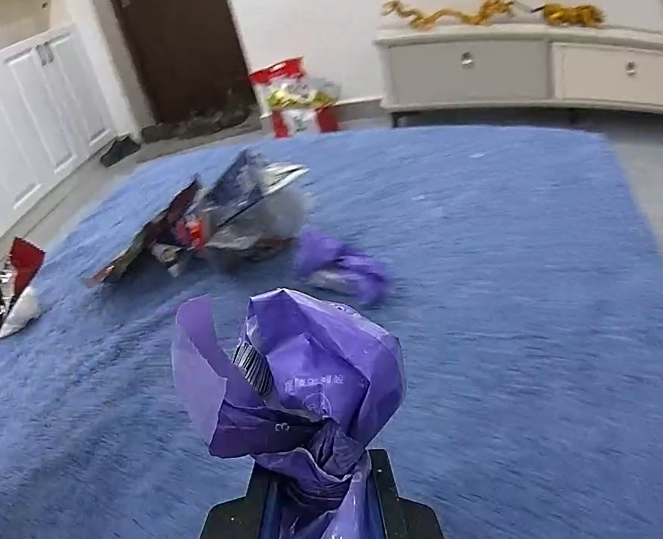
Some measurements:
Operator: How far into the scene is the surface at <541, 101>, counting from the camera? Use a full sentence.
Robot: The distance from the camera to the surface at <541, 101> comes out to 1.552 m.
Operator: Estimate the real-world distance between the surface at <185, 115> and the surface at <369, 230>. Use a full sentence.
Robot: A string stretched from the surface at <185, 115> to the surface at <369, 230> would measure 2.784 m.
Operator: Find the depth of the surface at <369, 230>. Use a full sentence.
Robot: In this image, the depth of the surface at <369, 230> is roughly 0.348 m.
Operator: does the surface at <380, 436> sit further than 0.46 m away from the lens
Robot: Nope
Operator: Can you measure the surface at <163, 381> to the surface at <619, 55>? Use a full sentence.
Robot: The actual distance between the surface at <163, 381> and the surface at <619, 55> is close to 1.810 m.
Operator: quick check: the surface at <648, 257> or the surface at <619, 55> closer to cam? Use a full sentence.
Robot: Of the two, the surface at <648, 257> and the surface at <619, 55>, the one nearest the camera is the surface at <648, 257>.
